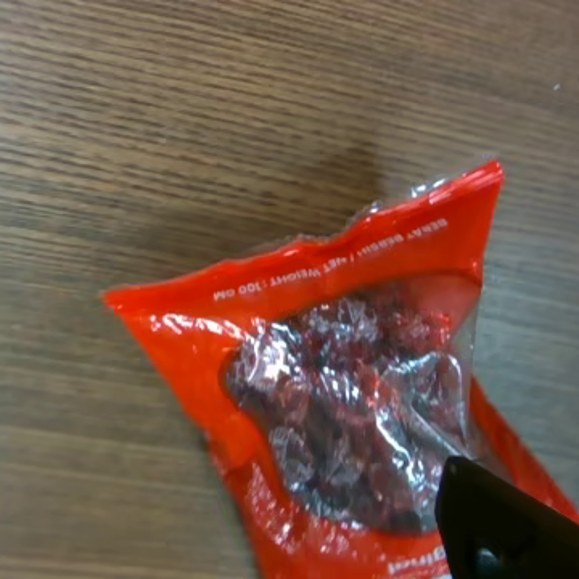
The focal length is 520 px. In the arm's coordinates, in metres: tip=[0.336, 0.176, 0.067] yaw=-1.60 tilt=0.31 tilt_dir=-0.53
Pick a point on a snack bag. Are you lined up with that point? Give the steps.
Snack bag: at (307, 340)
Spot straight below the gripper: (185, 387)
Offset right in the picture ≈ 0.032 m
Offset up in the picture ≈ 0.014 m
Picture right, in the arm's axes = (cos(yaw), sin(yaw)) = (cos(-1.60), sin(-1.60)) = (-0.029, -1.000)
Picture up, in the arm's axes = (-sin(yaw), cos(yaw)) = (1.000, -0.029)
Move = offset right × picture right + offset up × picture up = 0.032 × (-0.029, -1.000) + 0.014 × (1.000, -0.029) = (0.013, -0.032) m
Goal = tip + move = (0.336, 0.176) + (0.013, -0.032) = (0.349, 0.144) m
Distance to move = √(0.013² + (-0.032)²) = 0.035 m
Lined up (within 0.02 m)? 0.035 ≥ 0.02, so no
